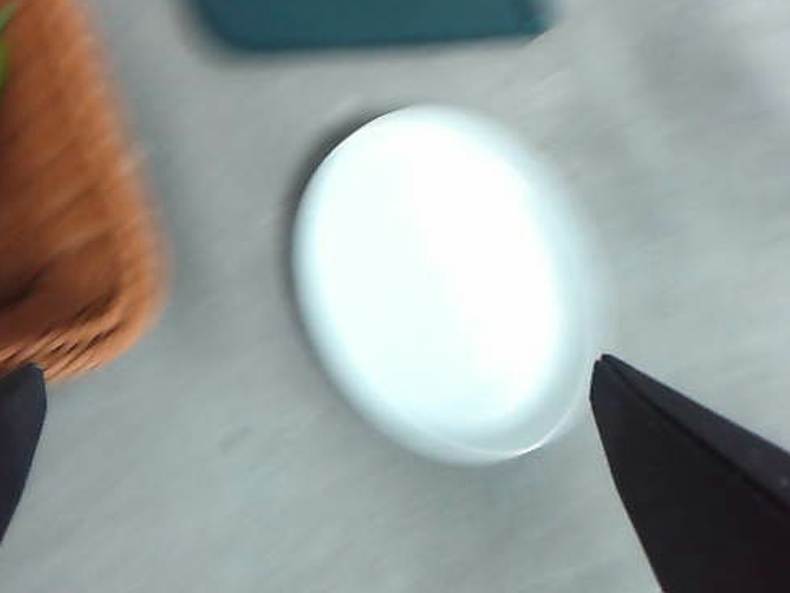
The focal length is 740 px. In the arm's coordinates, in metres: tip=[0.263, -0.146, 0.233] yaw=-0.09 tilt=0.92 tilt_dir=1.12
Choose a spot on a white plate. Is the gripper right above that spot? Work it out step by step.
White plate: at (440, 276)
Spot straight below the gripper: (101, 504)
Offset right in the image: about 0.164 m
Offset up in the image: about 0.121 m
Image right, in the arm's axes = (cos(yaw), sin(yaw)) = (cos(-0.09), sin(-0.09)) = (0.996, -0.090)
Image up, in the arm's axes = (-sin(yaw), cos(yaw)) = (0.090, 0.996)
Move = offset right * image right + offset up * image up = 0.164 * (0.996, -0.090) + 0.121 * (0.090, 0.996) = (0.174, 0.106) m
Target = tip + move = (0.263, -0.146) + (0.174, 0.106) = (0.437, -0.040) m
Distance to move = sqrt(0.174^2 + 0.106^2) = 0.204 m
Lined up (within 0.02 m)? 0.204 >= 0.02, so no
